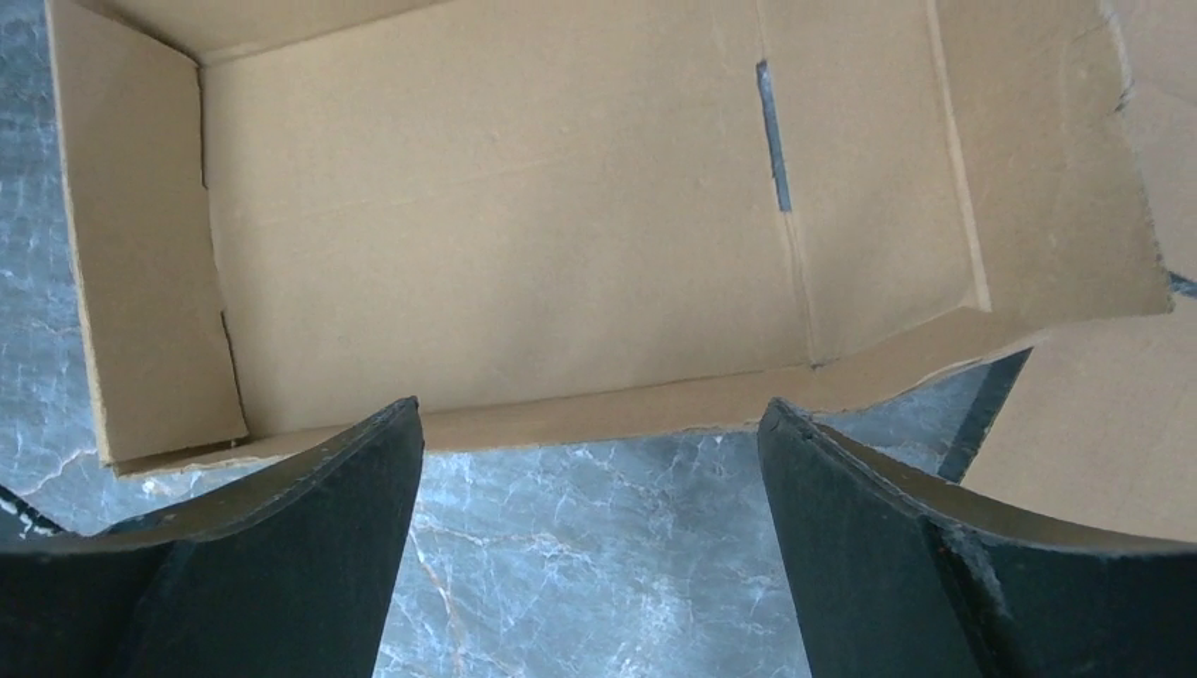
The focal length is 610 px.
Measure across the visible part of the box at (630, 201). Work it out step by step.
True size ~ 34.6 cm
Edges: (73, 236), (1136, 170)
Size in pixels = sqrt((1136 - 73)**2 + (236 - 170)**2) = 1065 px
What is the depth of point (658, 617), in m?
0.24
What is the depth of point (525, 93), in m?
0.26
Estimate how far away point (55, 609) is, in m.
0.05
